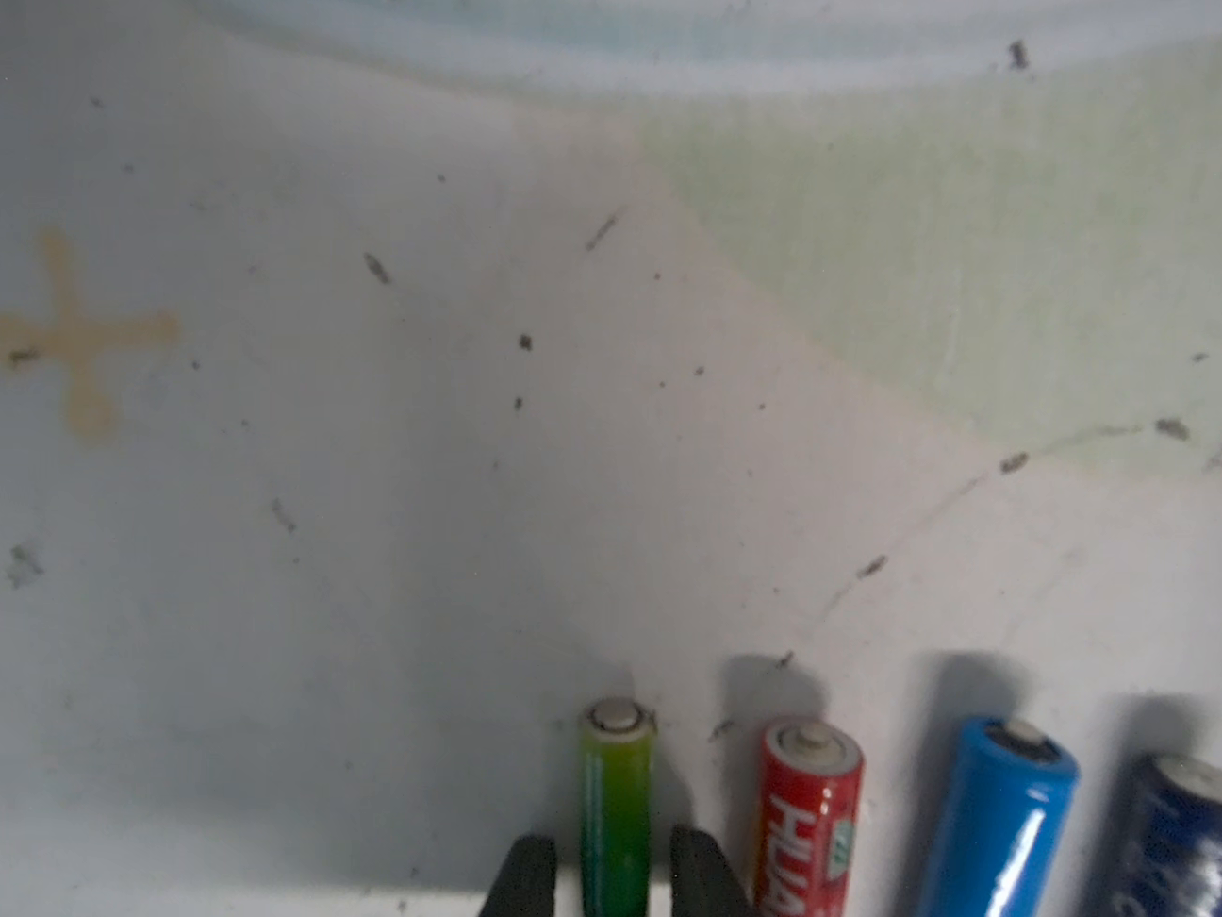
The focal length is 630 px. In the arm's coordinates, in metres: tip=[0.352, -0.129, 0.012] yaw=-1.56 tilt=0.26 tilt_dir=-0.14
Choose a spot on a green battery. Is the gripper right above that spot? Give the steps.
Green battery: pixel (616, 801)
Spot straight below the gripper: (614, 836)
Offset right in the picture ≈ 0.000 m
Offset up in the picture ≈ 0.012 m
Picture right, in the arm's axes = (cos(yaw), sin(yaw)) = (cos(-1.56), sin(-1.56)) = (0.011, -1.000)
Picture up, in the arm's axes = (-sin(yaw), cos(yaw)) = (1.000, 0.011)
Move = offset right · picture right + offset up · picture up = 0.000 · (0.011, -1.000) + 0.012 · (1.000, 0.011) = (0.012, 0.000) m
Goal = tip + move = (0.352, -0.129) + (0.012, 0.000) = (0.364, -0.129) m
Distance to move = √(0.012² + 0.000²) = 0.012 m
Lined up (within 0.02 m)? 0.012 < 0.02, so yes
